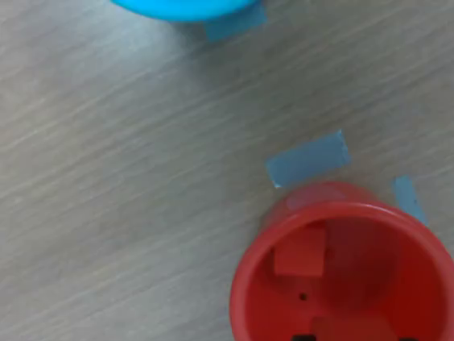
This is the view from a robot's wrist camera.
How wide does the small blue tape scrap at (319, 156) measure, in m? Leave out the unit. 0.02
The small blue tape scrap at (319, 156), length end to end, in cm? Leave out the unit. 4
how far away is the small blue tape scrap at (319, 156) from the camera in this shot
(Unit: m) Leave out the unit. 0.26
